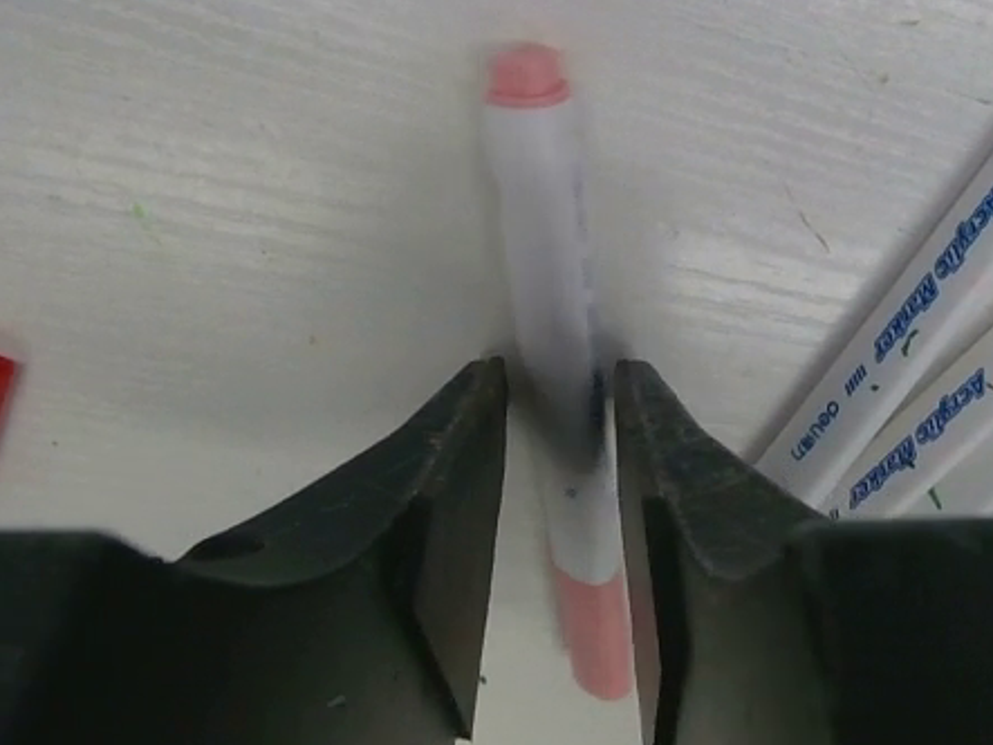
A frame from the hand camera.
How far is the pink cap at (530, 77) from where the picture was taken?

About 0.129 metres from the camera.

Would you mind estimating how wide the pink cap at (530, 77) is?

I'd say 0.011 metres.

